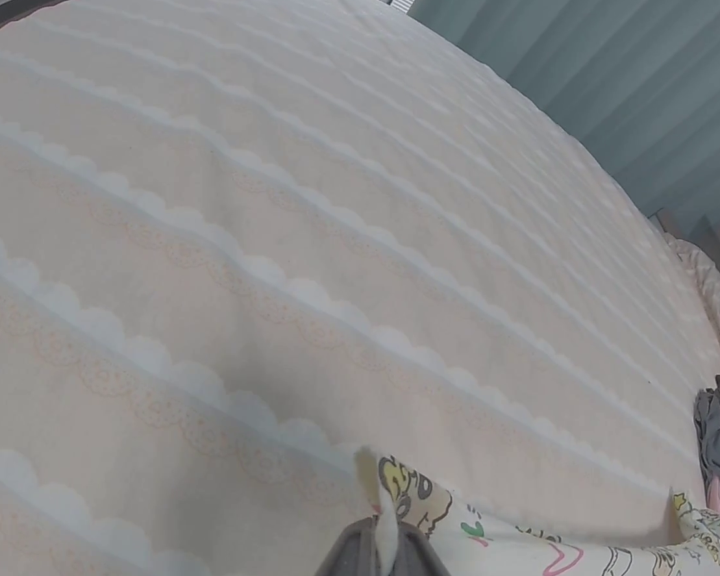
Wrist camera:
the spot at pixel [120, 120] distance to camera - 21.9 centimetres
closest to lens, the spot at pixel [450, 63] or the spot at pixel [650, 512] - the spot at pixel [650, 512]
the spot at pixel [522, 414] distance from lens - 22.2 centimetres
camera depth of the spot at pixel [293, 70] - 35.6 centimetres
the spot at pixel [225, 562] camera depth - 10.8 centimetres
